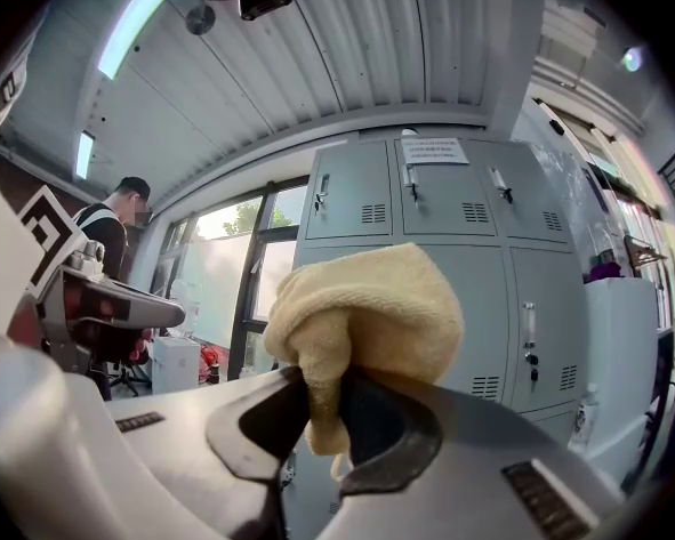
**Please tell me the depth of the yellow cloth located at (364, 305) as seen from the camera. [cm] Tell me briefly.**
That's 8.0 cm.

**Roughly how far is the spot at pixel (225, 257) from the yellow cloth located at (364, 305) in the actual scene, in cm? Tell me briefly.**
Estimated: 208.1 cm.

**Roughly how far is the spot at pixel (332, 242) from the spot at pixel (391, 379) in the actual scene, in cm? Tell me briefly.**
Approximately 44.1 cm.

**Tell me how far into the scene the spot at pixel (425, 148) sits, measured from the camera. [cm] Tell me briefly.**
Its depth is about 50.6 cm.

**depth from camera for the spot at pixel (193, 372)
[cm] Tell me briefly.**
It's about 95.0 cm away.

